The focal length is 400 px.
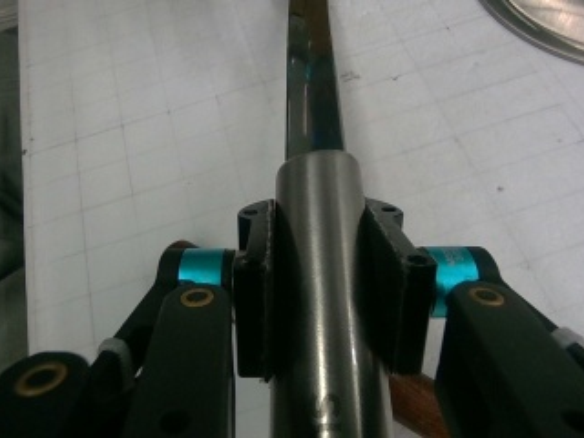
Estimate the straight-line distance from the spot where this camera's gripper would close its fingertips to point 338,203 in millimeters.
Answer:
23

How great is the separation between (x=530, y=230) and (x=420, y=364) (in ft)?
0.350

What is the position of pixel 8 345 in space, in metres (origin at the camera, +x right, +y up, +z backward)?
(-0.165, -0.074, -0.222)

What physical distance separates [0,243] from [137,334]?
0.849 feet

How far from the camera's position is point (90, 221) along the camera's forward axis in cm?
17.1

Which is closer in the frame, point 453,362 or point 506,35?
point 453,362

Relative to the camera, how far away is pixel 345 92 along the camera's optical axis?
0.187 m

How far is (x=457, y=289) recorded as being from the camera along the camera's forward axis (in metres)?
0.073

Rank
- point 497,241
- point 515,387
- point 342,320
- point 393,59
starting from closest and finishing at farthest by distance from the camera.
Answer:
point 515,387 → point 342,320 → point 497,241 → point 393,59

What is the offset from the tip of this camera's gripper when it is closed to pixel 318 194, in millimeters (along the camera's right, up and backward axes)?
(2, 12, 20)

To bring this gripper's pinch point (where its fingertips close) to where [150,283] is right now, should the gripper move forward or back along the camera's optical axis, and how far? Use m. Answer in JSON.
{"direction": "forward", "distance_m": 0.046}

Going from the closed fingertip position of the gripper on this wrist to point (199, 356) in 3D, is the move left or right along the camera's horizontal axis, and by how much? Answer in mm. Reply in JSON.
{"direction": "left", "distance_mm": 17}

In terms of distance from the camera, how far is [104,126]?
19.0cm

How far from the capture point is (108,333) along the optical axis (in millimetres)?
152

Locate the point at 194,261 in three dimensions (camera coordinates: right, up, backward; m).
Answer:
(-0.020, -0.009, -0.080)

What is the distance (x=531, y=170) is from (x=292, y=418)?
147 millimetres

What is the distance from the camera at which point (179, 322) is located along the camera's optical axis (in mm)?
63

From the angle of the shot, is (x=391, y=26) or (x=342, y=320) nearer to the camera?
(x=342, y=320)

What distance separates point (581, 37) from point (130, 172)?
214mm

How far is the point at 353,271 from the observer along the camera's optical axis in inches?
3.37

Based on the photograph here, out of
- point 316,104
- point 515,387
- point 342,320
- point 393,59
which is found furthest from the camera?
point 393,59

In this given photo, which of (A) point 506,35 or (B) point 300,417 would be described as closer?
(B) point 300,417

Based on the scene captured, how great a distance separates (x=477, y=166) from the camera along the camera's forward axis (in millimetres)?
168

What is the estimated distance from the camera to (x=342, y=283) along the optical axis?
0.273 feet

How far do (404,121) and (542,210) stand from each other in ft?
0.217

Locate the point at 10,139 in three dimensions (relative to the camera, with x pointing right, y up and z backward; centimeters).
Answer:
(-21.0, 5.9, -28.5)

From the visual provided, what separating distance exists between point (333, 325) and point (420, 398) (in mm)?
66
